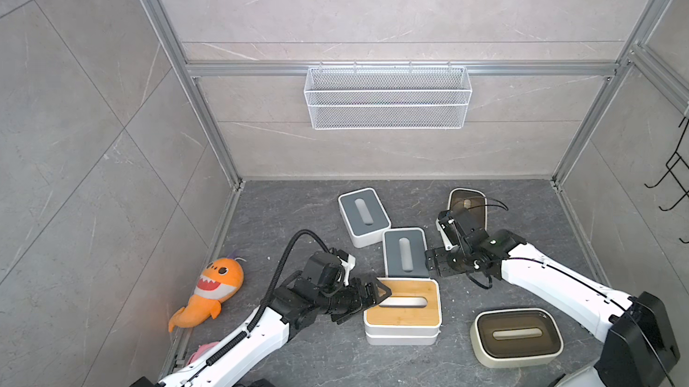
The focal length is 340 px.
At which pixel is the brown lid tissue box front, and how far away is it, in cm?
(499, 339), 81.3 cm
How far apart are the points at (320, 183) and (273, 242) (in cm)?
28.2
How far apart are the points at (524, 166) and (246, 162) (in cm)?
100.9
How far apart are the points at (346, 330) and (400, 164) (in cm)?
60.9
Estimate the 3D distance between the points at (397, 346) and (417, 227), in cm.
34.3
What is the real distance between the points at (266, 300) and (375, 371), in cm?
38.8
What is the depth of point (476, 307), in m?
0.925
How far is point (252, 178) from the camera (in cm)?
125.6
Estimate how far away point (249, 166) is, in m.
1.238
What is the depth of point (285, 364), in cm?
83.1
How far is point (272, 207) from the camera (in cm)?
115.2
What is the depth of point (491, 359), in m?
0.773
